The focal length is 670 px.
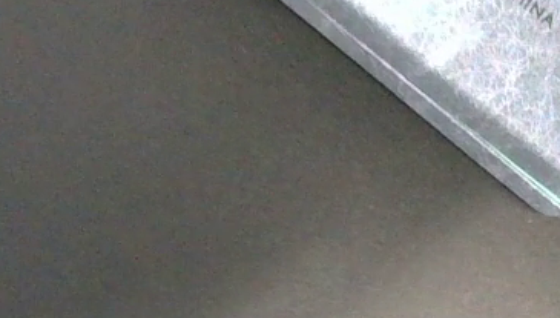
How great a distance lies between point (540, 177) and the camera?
18.2 centimetres

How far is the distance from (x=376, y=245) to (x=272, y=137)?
0.145ft

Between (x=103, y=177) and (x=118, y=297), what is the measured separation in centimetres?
3.3

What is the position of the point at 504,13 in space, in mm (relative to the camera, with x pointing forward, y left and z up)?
(177, -62, 40)

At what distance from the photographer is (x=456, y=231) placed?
200 millimetres

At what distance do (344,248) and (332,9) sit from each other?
6.8 cm

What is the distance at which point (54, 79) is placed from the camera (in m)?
0.20

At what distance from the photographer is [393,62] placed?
0.18 meters

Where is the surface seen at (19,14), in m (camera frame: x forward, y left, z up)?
(0.200, 0.070, 0.040)

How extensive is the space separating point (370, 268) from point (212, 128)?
0.06 meters

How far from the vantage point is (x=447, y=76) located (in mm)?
173

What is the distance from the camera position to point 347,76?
8.09 inches

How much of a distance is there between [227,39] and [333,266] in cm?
7.4

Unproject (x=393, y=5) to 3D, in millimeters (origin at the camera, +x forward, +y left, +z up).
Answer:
(174, -30, 41)

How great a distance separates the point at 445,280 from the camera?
0.20 meters

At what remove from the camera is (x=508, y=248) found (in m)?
0.20

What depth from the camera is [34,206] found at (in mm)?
192
